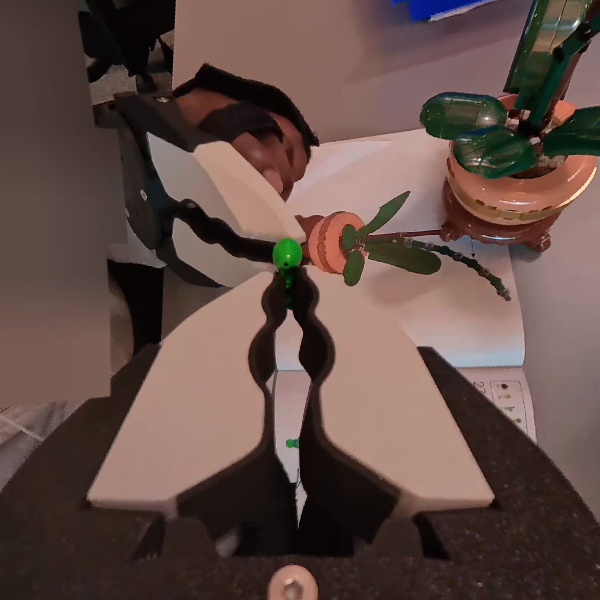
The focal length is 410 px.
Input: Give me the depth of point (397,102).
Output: 359 mm
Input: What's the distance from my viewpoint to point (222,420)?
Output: 75 mm
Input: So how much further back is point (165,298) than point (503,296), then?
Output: 70 mm
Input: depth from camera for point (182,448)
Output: 70 mm
